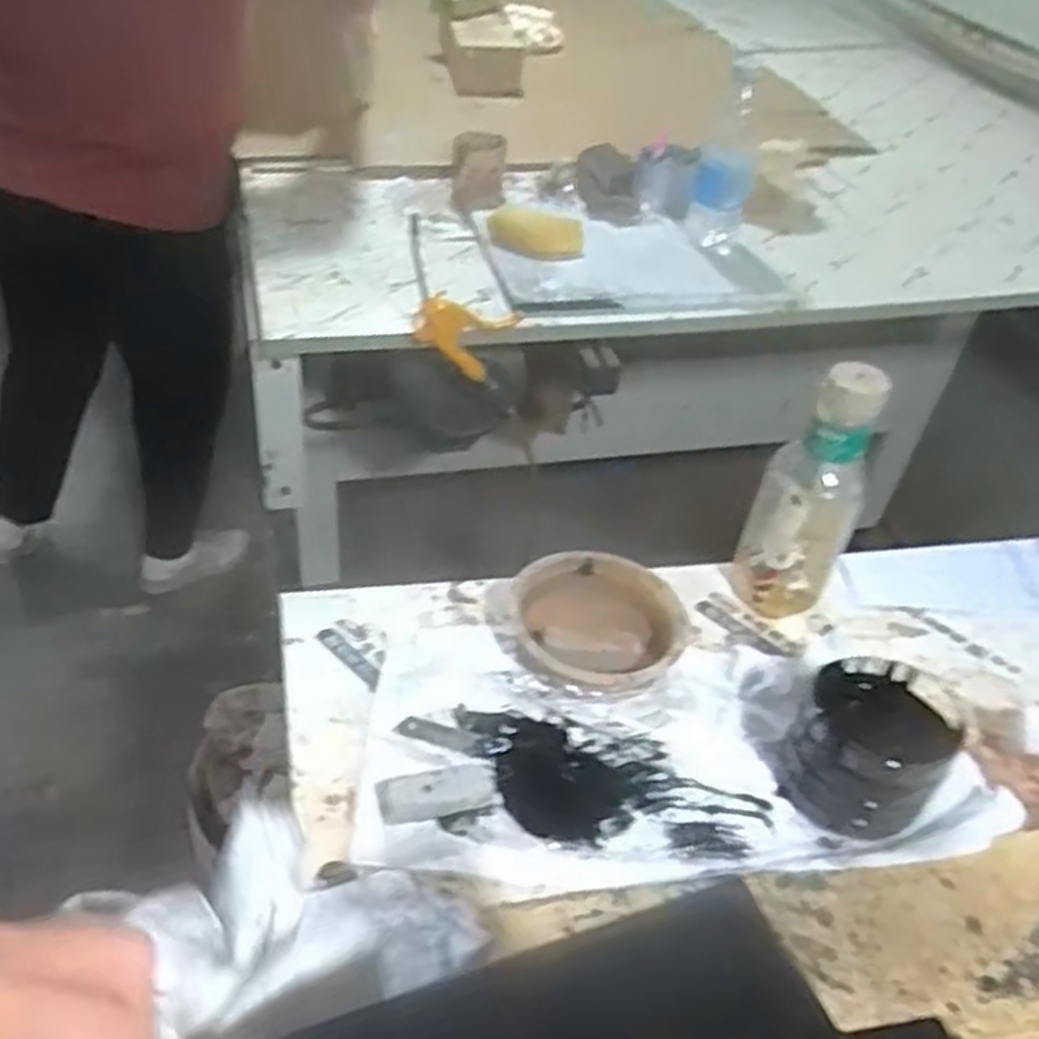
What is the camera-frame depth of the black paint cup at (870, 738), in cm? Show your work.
Edge pixels: (913, 669), (818, 827)
Real size parallel to the image plane ≈ 11.8 cm
Size in the image = √((913 − 818)² + (827 − 669)²) = 184 px
Focal length ≈ 940 px
Depth = focal length × real size / size in the image = 940 × 11.8 / 184 = 60.3 cm
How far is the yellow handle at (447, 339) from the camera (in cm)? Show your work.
Edge pixels: (413, 334), (487, 373)
Real size parallel to the image plane ≈ 9.1 cm
Size in the image = √((487 − 413)² + (373 − 334)²) = 84 px
Depth = focal length × real size / size in the image = 940 × 9.1 / 84 = 101.8 cm
